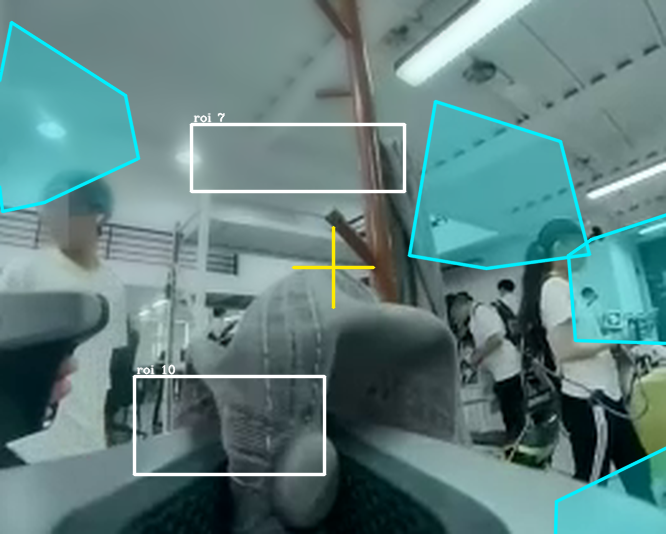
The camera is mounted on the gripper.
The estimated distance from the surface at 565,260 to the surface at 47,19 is 3.00 m.
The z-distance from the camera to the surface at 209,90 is 2.41 m.
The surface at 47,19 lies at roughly 1.57 m from the camera.
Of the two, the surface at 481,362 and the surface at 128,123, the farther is the surface at 481,362.
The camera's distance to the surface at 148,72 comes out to 2.15 m.
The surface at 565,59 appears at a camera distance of 2.34 m.
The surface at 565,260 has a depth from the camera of 1.58 m.
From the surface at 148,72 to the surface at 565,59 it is 2.96 m.
